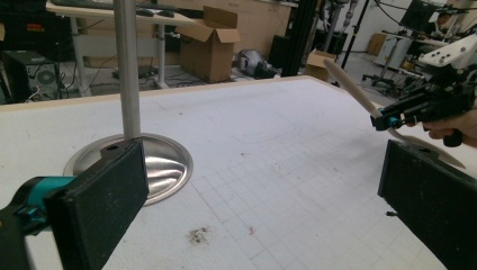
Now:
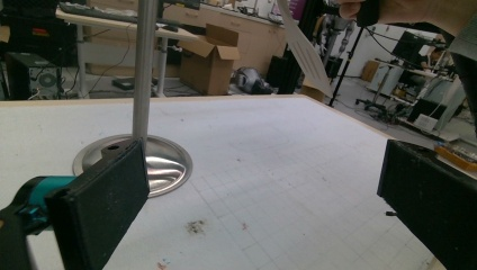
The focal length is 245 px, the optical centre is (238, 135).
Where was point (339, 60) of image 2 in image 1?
[343, 35]
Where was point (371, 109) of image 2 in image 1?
[379, 85]
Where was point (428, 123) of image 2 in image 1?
hidden
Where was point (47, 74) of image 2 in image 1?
[45, 71]
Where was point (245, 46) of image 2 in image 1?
[245, 27]
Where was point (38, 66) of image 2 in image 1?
[35, 64]
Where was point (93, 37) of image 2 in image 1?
[89, 29]
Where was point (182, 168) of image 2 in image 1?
[182, 167]
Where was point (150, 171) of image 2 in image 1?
[148, 173]
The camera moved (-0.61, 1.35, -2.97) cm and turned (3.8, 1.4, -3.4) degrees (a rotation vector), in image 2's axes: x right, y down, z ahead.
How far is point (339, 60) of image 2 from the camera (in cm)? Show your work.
In image 1: (343, 35)
Lens distortion: small
With the camera's turn undone = (343, 35) rotated by (-3.8, -1.4, 3.4) degrees = (339, 60)
Shift in x = 339 − 339 = 0 px, too small to triangulate
Depth ≈ 350.6 cm
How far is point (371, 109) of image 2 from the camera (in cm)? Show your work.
In image 1: (379, 85)
Lens distortion: small
With the camera's turn undone = (379, 85) rotated by (-3.8, -1.4, 3.4) degrees = (372, 110)
Shift in x = 372 − 371 = 1 px, too small to triangulate
Depth ≈ 362.3 cm
